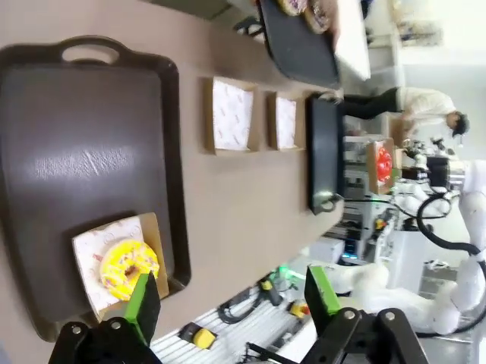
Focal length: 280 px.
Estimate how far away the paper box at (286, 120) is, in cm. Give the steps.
Real span ≈ 15.9 cm
Edges: (286, 92), (286, 150)
Apparent span = 150 − 92 = 58 px
Depth = focal length × real span / apparent span = 280 × 15.9 / 58 = 76.8 cm
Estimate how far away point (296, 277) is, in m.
1.041
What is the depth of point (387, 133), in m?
2.174
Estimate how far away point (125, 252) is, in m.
0.362
